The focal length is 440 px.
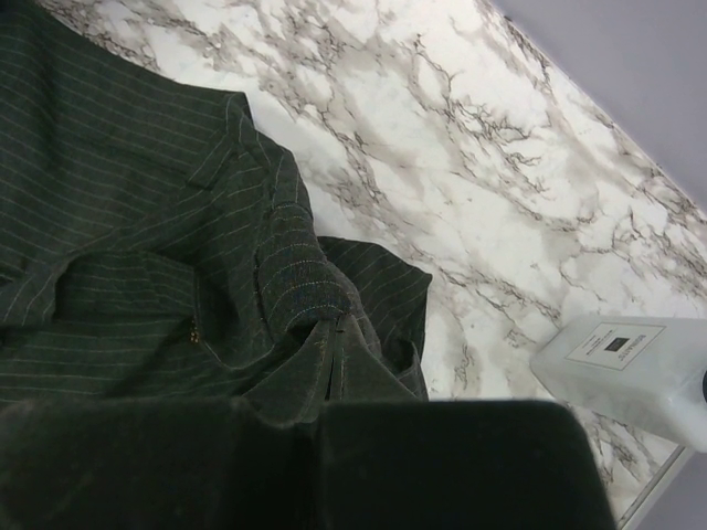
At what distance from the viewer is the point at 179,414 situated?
3.4 centimetres

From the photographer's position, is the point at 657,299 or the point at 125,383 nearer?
the point at 125,383

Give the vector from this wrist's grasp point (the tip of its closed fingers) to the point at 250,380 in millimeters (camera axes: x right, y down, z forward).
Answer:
(-83, 75, 213)

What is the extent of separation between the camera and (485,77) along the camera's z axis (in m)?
0.428

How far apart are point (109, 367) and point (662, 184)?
0.541 m

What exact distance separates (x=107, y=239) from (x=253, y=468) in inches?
14.60

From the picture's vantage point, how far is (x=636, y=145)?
43.9 centimetres

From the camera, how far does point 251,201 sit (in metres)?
0.351

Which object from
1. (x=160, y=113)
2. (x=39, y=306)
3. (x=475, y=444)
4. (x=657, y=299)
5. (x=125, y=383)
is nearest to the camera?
(x=475, y=444)

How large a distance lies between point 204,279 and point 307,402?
29.4 centimetres

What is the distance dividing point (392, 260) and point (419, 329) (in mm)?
68

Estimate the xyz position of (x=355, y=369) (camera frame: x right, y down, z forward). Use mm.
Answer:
(0, 22, 95)

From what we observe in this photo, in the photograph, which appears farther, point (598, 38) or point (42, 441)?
point (598, 38)

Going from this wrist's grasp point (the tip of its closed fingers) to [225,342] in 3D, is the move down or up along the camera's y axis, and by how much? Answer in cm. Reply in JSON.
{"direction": "down", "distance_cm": 4.3}

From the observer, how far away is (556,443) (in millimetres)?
32

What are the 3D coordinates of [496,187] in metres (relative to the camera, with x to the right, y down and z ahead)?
(0.135, -0.078, 0.419)

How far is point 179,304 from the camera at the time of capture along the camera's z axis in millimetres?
345

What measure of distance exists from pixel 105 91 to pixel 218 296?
0.220 meters

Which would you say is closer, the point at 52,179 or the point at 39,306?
the point at 39,306

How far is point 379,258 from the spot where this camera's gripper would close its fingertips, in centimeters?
22.9

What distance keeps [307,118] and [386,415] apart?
16.02 inches

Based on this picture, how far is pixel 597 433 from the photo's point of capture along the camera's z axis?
40.7 centimetres

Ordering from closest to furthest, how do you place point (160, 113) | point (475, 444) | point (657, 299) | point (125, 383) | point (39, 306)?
point (475, 444)
point (39, 306)
point (125, 383)
point (160, 113)
point (657, 299)

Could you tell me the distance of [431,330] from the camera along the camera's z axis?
40.2 cm

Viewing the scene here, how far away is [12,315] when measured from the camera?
12.47 inches

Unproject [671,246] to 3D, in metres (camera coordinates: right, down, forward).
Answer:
(0.315, -0.021, 0.430)

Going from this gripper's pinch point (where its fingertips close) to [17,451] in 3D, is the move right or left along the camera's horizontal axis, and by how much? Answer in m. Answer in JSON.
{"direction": "left", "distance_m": 0.019}
